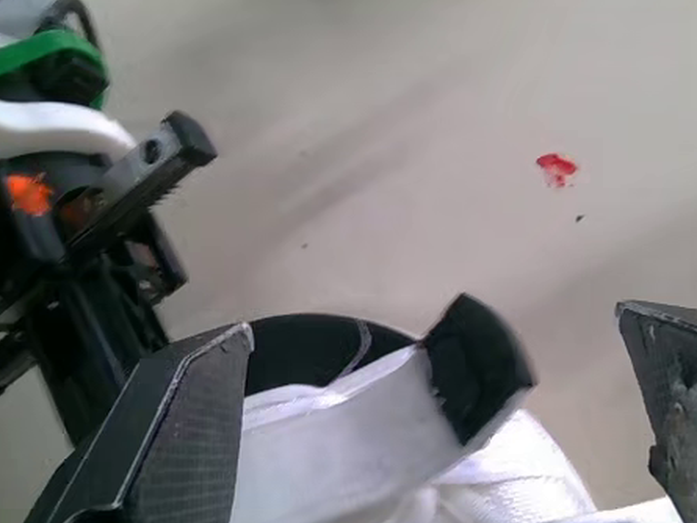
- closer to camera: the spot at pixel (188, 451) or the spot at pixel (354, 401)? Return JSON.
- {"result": "spot at pixel (188, 451)"}
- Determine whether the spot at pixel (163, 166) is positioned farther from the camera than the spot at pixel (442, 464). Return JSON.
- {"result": true}
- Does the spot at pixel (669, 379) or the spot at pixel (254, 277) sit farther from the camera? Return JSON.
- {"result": "spot at pixel (254, 277)"}
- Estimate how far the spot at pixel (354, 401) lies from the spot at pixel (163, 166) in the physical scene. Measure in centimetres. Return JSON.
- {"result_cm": 7.2}
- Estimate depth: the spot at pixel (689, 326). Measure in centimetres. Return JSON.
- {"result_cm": 7.7}
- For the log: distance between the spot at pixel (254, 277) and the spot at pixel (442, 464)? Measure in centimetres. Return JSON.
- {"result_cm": 11.6}
